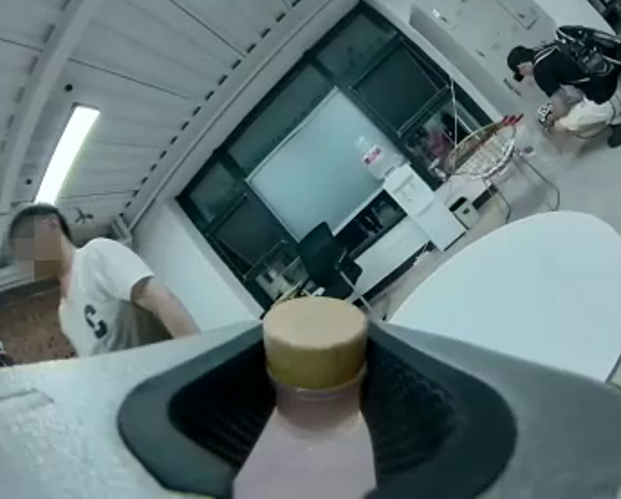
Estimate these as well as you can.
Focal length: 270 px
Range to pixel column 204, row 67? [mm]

Approximately 2222 millimetres.

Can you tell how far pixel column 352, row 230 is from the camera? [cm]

The camera is 313.5 centimetres from pixel column 352, row 230.

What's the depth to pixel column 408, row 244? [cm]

Close to 270.8 centimetres.

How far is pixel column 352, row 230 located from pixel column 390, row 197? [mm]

That's roughly 575 millimetres.

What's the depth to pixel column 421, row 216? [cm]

Roughly 229.2 centimetres from the viewpoint.

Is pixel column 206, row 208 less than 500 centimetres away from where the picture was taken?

yes

